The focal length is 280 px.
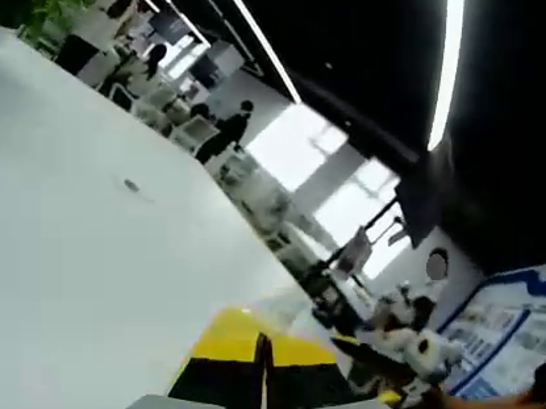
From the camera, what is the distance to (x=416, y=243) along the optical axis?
1.337 m

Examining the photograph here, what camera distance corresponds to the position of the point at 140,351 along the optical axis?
24.9cm

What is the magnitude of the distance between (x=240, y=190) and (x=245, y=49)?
3.083 meters

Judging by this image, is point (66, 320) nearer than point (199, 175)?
Yes

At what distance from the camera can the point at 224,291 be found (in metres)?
0.535

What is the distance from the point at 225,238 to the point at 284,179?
4.523 m

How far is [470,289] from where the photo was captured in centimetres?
366.1

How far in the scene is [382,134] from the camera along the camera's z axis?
4182 millimetres

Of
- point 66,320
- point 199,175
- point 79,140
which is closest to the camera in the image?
point 66,320

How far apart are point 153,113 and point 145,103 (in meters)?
0.554

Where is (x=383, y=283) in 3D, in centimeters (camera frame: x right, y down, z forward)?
(179.4, 128.0, 415.1)

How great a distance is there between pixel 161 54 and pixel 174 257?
2.707 metres

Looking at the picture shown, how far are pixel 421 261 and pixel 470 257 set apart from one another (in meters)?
0.942

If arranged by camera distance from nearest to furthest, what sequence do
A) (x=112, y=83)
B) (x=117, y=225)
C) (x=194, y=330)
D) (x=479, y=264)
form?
1. (x=194, y=330)
2. (x=117, y=225)
3. (x=112, y=83)
4. (x=479, y=264)

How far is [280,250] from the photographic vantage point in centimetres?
252.6

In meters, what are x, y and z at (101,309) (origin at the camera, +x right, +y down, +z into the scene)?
(-0.188, 0.117, 0.250)

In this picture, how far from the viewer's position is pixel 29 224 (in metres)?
0.231

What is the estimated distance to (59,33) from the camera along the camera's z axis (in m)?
1.740

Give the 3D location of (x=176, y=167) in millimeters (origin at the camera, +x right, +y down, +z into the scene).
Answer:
(-349, -134, 970)

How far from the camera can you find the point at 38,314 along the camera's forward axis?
17.1 cm

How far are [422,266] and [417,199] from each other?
3743 mm

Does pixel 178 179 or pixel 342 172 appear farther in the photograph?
pixel 342 172
